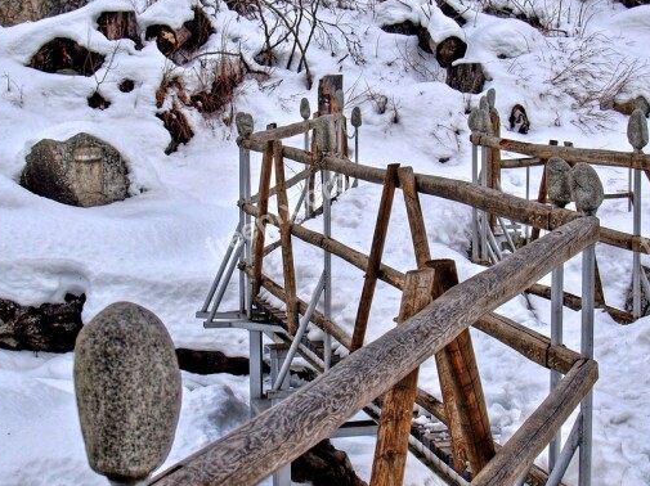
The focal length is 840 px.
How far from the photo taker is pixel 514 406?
161 inches

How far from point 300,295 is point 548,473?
3187mm

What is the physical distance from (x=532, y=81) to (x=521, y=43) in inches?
35.7

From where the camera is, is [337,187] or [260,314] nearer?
[260,314]

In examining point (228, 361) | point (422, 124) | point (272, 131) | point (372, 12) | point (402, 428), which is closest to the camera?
point (402, 428)

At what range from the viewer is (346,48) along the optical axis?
11.8 meters

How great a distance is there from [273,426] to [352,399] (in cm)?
18

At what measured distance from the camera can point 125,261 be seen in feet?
22.7

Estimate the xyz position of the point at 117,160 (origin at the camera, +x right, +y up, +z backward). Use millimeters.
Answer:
(-1996, 799, -8072)

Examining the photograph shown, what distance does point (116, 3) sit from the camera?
400 inches

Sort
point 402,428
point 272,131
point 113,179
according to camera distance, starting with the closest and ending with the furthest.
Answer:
1. point 402,428
2. point 272,131
3. point 113,179

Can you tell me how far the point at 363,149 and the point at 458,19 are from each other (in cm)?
392

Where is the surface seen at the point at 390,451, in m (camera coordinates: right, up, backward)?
(0.13, -0.42, -1.70)

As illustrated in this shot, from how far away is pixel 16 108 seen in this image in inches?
351

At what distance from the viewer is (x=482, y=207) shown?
2599 mm

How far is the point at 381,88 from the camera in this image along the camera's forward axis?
1105 centimetres

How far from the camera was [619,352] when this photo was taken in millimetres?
4038

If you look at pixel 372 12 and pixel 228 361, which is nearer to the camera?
pixel 228 361

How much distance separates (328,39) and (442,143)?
8.75 ft

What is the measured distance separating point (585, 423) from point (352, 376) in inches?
56.8

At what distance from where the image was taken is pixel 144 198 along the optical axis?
27.1ft

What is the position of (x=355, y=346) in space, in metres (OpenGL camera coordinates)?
(0.13, -0.45, -3.61)

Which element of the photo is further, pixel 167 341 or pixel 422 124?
pixel 422 124
